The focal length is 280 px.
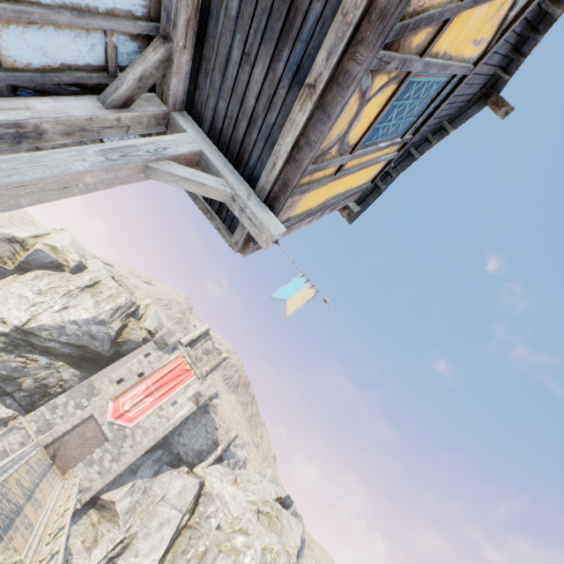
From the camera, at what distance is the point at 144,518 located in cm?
2545

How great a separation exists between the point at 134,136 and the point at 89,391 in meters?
28.8

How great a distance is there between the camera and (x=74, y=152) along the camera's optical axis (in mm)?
2289

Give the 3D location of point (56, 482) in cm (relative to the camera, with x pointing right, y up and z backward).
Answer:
(-1737, -1546, -2175)

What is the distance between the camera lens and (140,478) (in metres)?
27.7

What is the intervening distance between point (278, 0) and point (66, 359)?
35207mm

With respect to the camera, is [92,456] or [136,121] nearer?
[136,121]

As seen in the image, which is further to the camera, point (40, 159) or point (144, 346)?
point (144, 346)

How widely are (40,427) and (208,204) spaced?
3198cm

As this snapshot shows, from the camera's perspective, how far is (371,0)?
1.66 meters

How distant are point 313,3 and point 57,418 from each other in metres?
34.1

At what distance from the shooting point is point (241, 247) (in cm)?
364

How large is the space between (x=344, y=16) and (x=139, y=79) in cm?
194

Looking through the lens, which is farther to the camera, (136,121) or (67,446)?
(67,446)

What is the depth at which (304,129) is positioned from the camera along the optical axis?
7.68 ft

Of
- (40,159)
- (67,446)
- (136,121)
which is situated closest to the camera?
(40,159)

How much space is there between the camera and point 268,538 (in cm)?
2752

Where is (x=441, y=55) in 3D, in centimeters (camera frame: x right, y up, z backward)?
(154, 218, -271)

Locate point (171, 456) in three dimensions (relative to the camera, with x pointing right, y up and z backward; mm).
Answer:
(-12237, -19258, -31203)

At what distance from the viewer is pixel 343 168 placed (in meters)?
3.41

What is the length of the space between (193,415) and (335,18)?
1501 inches

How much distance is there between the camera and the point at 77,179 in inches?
89.5

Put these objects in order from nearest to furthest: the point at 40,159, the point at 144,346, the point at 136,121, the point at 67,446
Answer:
the point at 40,159
the point at 136,121
the point at 67,446
the point at 144,346
